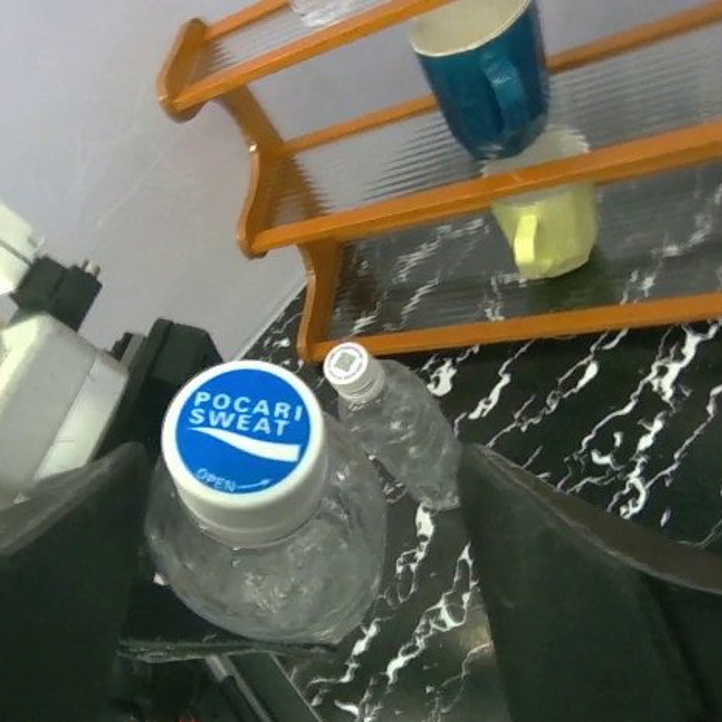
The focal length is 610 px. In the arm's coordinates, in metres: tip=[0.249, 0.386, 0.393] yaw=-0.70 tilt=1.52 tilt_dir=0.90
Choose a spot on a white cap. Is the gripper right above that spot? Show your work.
White cap: at (244, 426)
Going straight down, the gripper lands at: (585, 692)
Offset right in the picture ≈ 0.014 m, after correcting for the viewing angle (in raw pixels, the point is left of the landing spot)
Offset up in the picture ≈ -0.017 m, after correcting for the viewing angle (in raw pixels, the point is above the landing spot)
Picture right, in the arm's axes = (cos(yaw), sin(yaw)) = (cos(-0.70), sin(-0.70)) = (0.765, -0.644)
Picture up, in the arm's axes = (-sin(yaw), cos(yaw)) = (0.644, 0.765)
Move = offset right × picture right + offset up × picture up = 0.014 × (0.765, -0.644) + (-0.017) × (0.644, 0.765) = (0.000, -0.022) m
Goal = tip + move = (0.249, 0.386) + (0.000, -0.022) = (0.249, 0.364) m
Distance to move = √(0.000² + (-0.022)²) = 0.022 m
Lined up (within 0.02 m)? 0.022 ≥ 0.02, so no
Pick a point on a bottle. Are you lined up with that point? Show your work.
Bottle: at (268, 507)
Going straight down, the gripper lands at: (585, 692)
Offset right in the picture ≈ 0.017 m, after correcting for the viewing angle (in raw pixels, the point is left of the landing spot)
Offset up in the picture ≈ -0.031 m, after correcting for the viewing angle (in raw pixels, the point is above the landing spot)
Picture right, in the arm's axes = (cos(yaw), sin(yaw)) = (cos(-0.70), sin(-0.70)) = (0.765, -0.644)
Picture up, in the arm's axes = (-sin(yaw), cos(yaw)) = (0.644, 0.765)
Move = offset right × picture right + offset up × picture up = 0.017 × (0.765, -0.644) + (-0.031) × (0.644, 0.765) = (-0.007, -0.035) m
Goal = tip + move = (0.249, 0.386) + (-0.007, -0.035) = (0.242, 0.351) m
Distance to move = √((-0.007)² + (-0.035)²) = 0.036 m
Lined up (within 0.02 m)? 0.036 ≥ 0.02, so no
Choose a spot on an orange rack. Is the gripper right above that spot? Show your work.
Orange rack: at (702, 109)
Going straight down, the gripper lands at: (585, 692)
Offset right in the picture ≈ 0.194 m
Offset up in the picture ≈ 0.323 m
Picture right, in the arm's axes = (cos(yaw), sin(yaw)) = (cos(-0.70), sin(-0.70)) = (0.765, -0.644)
Picture up, in the arm's axes = (-sin(yaw), cos(yaw)) = (0.644, 0.765)
Move = offset right × picture right + offset up × picture up = 0.194 × (0.765, -0.644) + 0.323 × (0.644, 0.765) = (0.356, 0.122) m
Goal = tip + move = (0.249, 0.386) + (0.356, 0.122) = (0.605, 0.508) m
Distance to move = √(0.356² + 0.122²) = 0.376 m
Lined up (within 0.02 m)? 0.376 ≥ 0.02, so no
